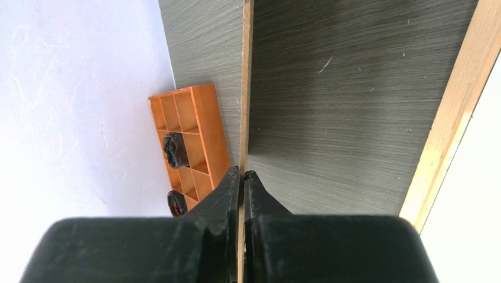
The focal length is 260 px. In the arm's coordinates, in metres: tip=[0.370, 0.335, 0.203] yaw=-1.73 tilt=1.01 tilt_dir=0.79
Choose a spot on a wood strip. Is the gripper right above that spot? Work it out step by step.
Wood strip: pixel (479, 51)
Spot straight below the gripper: (388, 123)
Offset right in the picture: about 0.059 m
Offset up in the picture: about 0.068 m
Picture right, in the arm's axes = (cos(yaw), sin(yaw)) = (cos(-1.73), sin(-1.73)) = (-0.159, -0.987)
Picture up, in the arm's axes = (-sin(yaw), cos(yaw)) = (0.987, -0.159)
Move = offset right * picture right + offset up * picture up = 0.059 * (-0.159, -0.987) + 0.068 * (0.987, -0.159) = (0.058, -0.069) m
Target = tip + move = (0.370, 0.335) + (0.058, -0.069) = (0.428, 0.266) m
Length of the move = sqrt(0.058^2 + (-0.069)^2) = 0.090 m
Lined up (within 0.02 m)? 0.090 >= 0.02, so no
